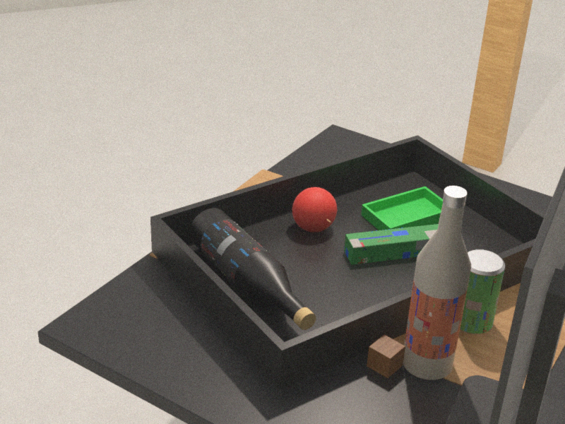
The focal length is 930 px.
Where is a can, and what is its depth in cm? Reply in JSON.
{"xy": [482, 292], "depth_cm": 140.7}
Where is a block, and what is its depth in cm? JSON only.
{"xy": [385, 356], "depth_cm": 135.0}
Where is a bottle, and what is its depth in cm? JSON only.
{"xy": [438, 294], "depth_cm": 128.1}
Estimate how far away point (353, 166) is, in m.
1.78
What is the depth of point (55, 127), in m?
3.35
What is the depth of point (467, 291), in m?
1.42
